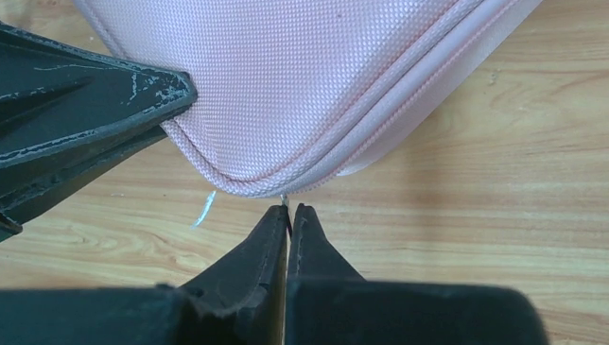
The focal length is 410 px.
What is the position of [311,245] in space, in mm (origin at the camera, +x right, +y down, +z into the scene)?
(2, 18, 101)

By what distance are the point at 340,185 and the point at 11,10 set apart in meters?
0.32

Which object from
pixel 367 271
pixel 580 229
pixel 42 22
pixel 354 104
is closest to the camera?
pixel 354 104

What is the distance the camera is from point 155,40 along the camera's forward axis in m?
0.16

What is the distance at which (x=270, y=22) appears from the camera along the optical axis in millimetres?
136

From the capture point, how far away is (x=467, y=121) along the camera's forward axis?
21.0cm

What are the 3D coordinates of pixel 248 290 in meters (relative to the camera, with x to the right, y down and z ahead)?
(-0.010, 0.021, 0.073)

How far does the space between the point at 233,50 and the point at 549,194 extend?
6.48 inches

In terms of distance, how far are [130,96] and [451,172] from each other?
15.9 centimetres

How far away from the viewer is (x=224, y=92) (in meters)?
0.14

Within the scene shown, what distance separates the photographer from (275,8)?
135 millimetres

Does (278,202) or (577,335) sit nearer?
(577,335)

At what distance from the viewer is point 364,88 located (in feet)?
0.40

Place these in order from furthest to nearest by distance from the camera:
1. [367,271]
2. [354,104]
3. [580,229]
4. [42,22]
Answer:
[42,22] > [367,271] > [580,229] > [354,104]

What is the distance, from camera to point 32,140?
0.13 m

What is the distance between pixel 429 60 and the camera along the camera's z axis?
11.9cm

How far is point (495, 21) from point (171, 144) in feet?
0.73

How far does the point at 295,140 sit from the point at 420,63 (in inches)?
1.74

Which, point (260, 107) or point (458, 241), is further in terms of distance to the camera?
point (458, 241)

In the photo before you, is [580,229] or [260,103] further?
[580,229]

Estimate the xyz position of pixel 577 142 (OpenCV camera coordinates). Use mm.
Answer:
(130, -15, 192)

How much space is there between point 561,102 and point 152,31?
0.19 m

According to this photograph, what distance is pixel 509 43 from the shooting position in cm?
20.0
